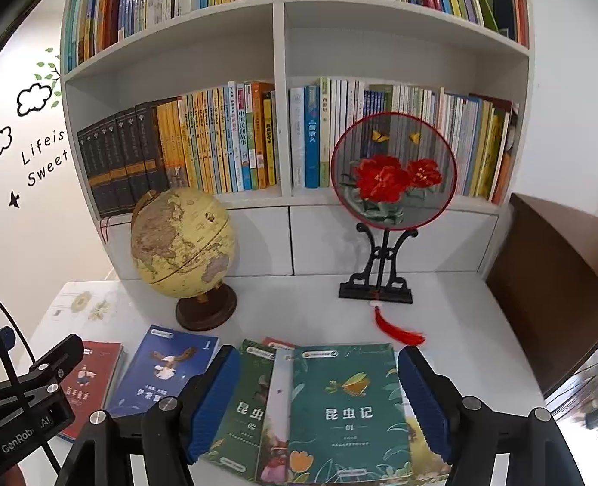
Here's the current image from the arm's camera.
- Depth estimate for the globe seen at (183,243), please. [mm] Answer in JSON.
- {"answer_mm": 358}
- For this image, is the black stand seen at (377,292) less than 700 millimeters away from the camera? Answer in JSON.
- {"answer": true}
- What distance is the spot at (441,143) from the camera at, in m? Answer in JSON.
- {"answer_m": 0.34}
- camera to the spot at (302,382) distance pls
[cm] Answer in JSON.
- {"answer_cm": 36}
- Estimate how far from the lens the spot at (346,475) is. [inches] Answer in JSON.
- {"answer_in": 9}
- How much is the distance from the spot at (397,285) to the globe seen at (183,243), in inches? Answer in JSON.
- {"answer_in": 17}
